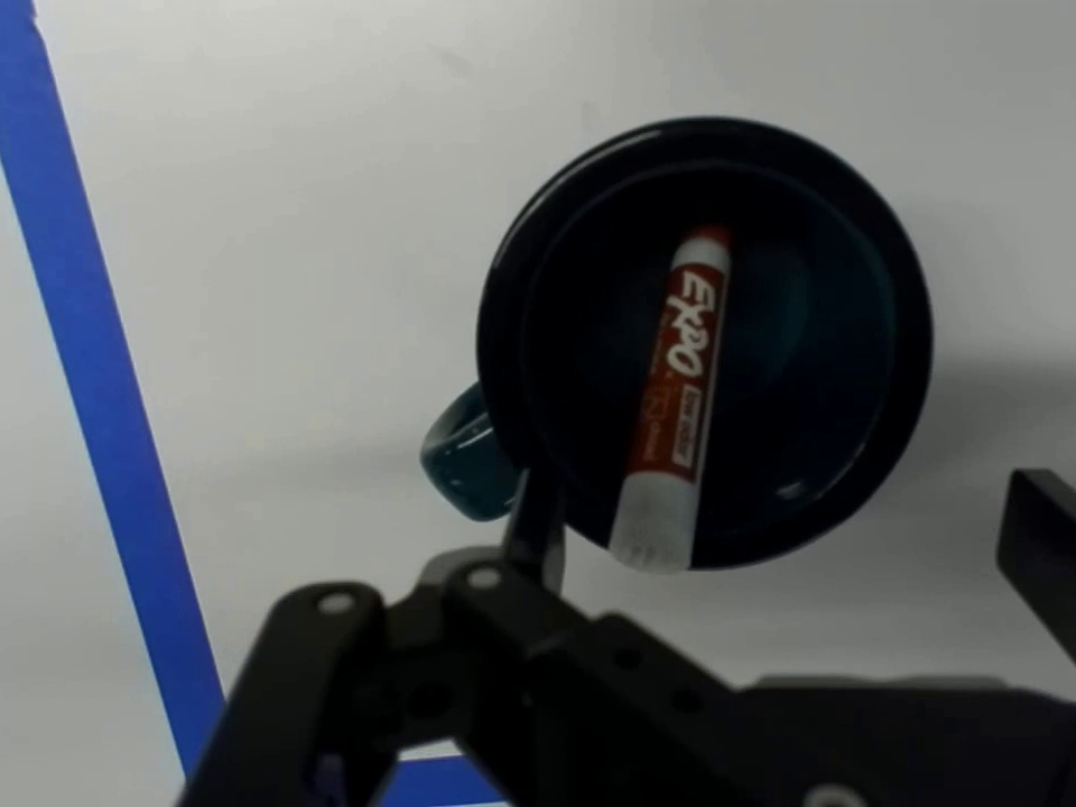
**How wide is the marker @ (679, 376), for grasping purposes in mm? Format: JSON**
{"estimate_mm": 16}

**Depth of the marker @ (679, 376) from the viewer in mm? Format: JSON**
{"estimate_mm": 195}

